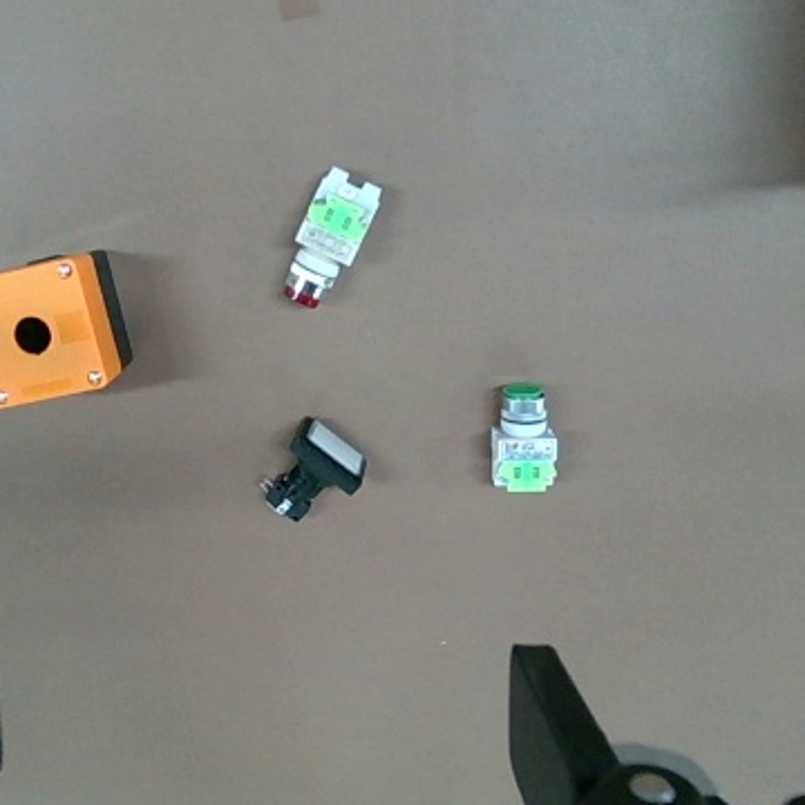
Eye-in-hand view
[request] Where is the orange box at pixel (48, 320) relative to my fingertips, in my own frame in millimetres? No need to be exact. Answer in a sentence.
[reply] The end effector reaches the orange box with its fingertips after moving 143 mm left, 44 mm up and 334 mm forward.
